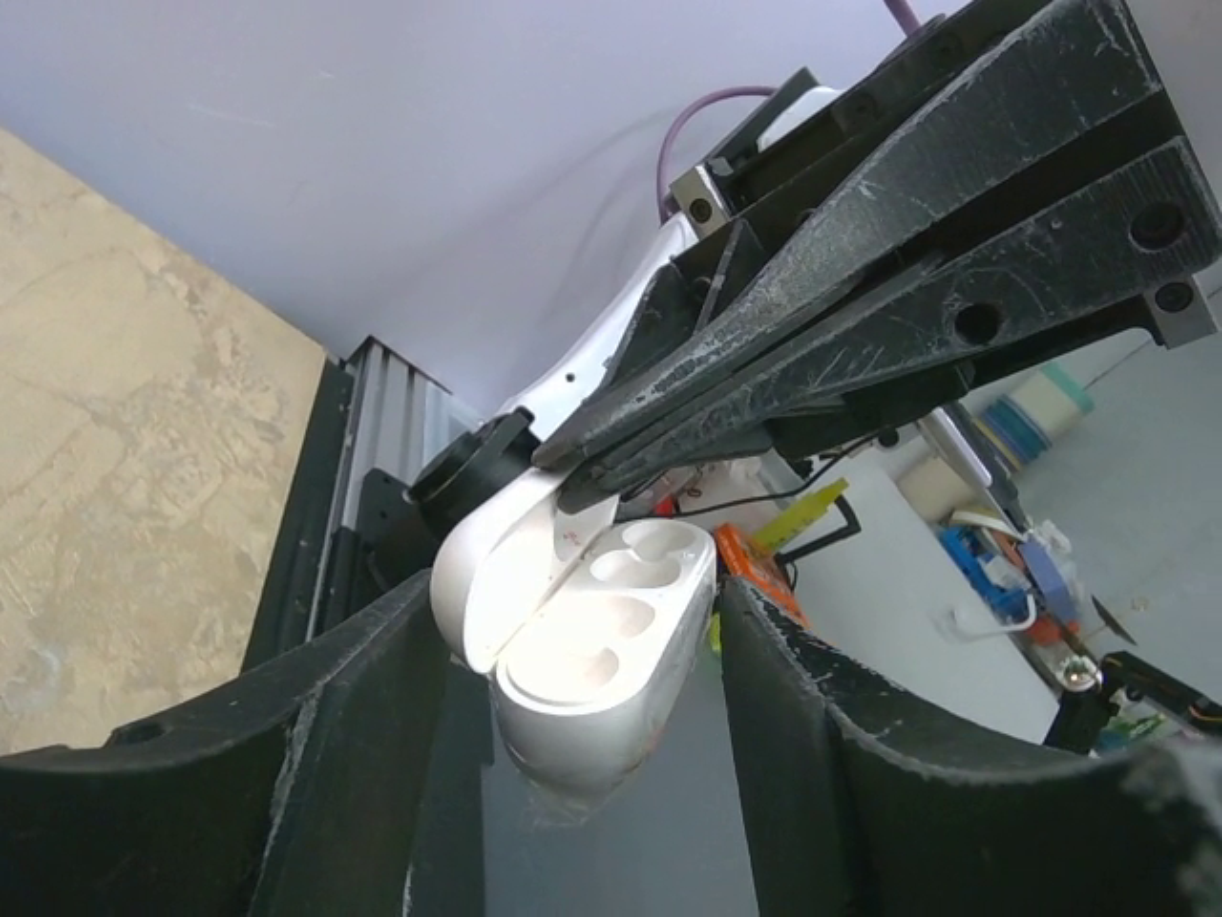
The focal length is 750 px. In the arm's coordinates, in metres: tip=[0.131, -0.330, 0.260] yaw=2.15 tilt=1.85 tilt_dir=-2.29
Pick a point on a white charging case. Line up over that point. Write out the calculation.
White charging case: pixel (579, 612)
Going straight down, the gripper lands at: (582, 587)
Error right in the image: about -0.006 m
Error up in the image: about -0.020 m
Image right, in the arm's axes = (cos(yaw), sin(yaw)) = (cos(2.15), sin(2.15)) = (-0.547, 0.837)
Image up, in the arm's axes = (-sin(yaw), cos(yaw)) = (-0.837, -0.547)
Move = error right * image right + error up * image up = -0.006 * (-0.547, 0.837) + (-0.020) * (-0.837, -0.547) = (0.020, 0.006) m
Target = tip + move = (0.131, -0.330) + (0.020, 0.006) = (0.151, -0.324) m
Distance to move = sqrt(0.020^2 + 0.006^2) = 0.021 m
Lined up before the move (within 0.02 m)? 0.021 >= 0.02, so no
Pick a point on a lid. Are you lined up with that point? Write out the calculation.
Lid: pixel (516, 549)
Going straight down, the gripper lands at: (582, 587)
Error right in the image: about -0.022 m
Error up in the image: about -0.021 m (measured parallel to the ground, though from here the point appears above the landing spot)
Image right, in the arm's axes = (cos(yaw), sin(yaw)) = (cos(2.15), sin(2.15)) = (-0.547, 0.837)
Image up, in the arm's axes = (-sin(yaw), cos(yaw)) = (-0.837, -0.547)
Move = error right * image right + error up * image up = -0.022 * (-0.547, 0.837) + (-0.021) * (-0.837, -0.547) = (0.030, -0.007) m
Target = tip + move = (0.131, -0.330) + (0.030, -0.007) = (0.161, -0.337) m
Distance to move = sqrt(0.030^2 + (-0.007)^2) = 0.031 m
Lined up (within 0.02 m)? 0.031 >= 0.02, so no
